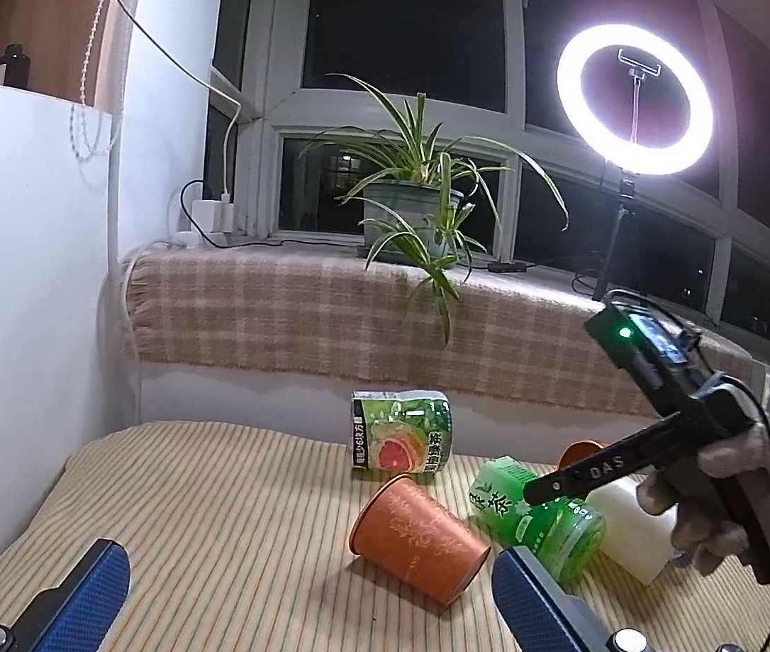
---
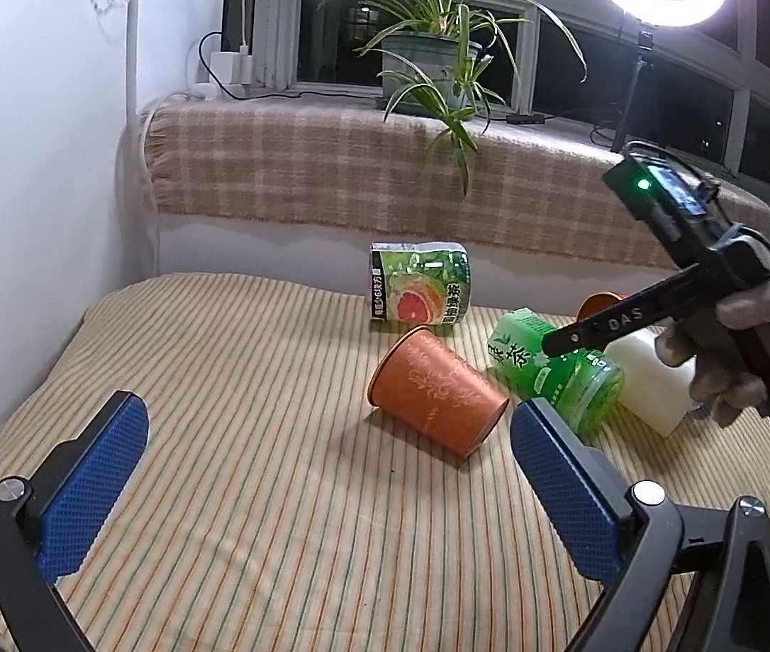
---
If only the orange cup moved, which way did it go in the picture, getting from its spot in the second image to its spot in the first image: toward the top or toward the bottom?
Toward the bottom
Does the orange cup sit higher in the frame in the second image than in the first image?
Yes
